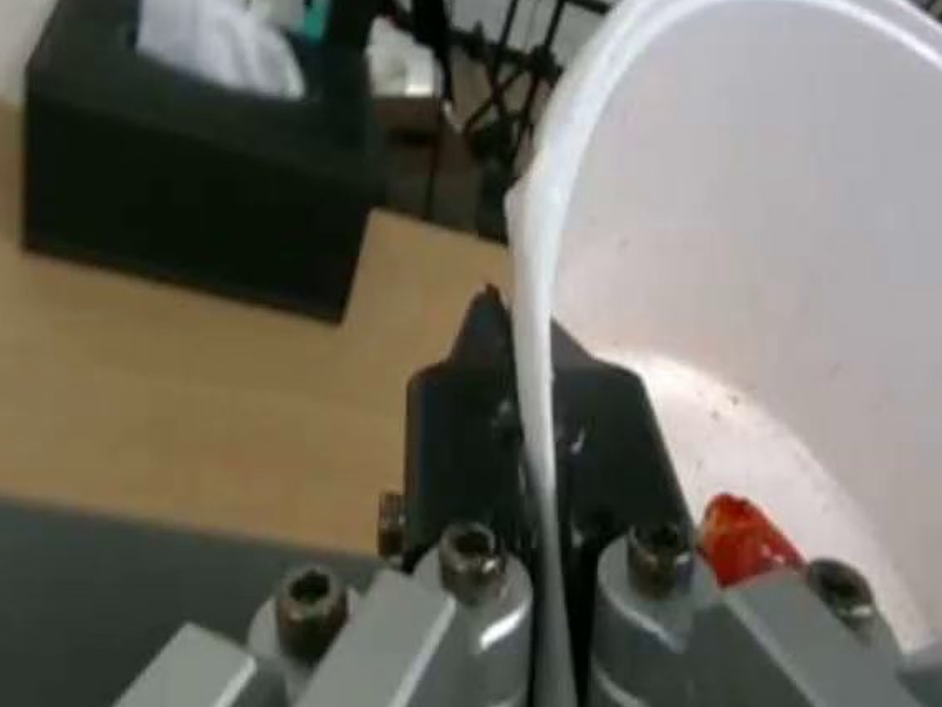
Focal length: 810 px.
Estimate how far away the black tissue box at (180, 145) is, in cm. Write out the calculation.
Physical size ≈ 19.5 cm
Edge pixels: (25, 94), (369, 207)
Size in the image = √((369 − 25)² + (207 − 94)²) = 362 px
Distance = focal length × physical size / size in the image = 810 × 19.5 / 362 = 43.6 cm
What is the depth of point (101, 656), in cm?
35.3
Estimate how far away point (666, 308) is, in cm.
21.7
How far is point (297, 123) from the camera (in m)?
0.492
